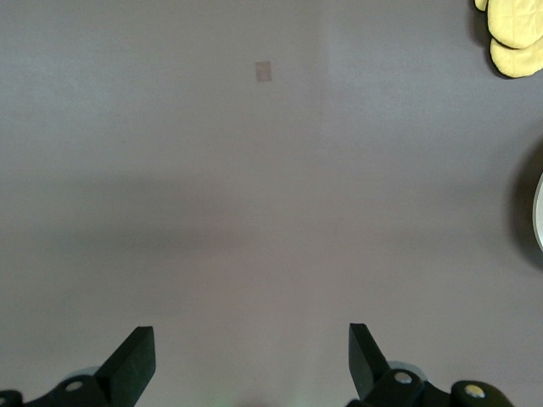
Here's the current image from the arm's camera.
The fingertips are 40cm off the table.
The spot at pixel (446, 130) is 0cm above the table.
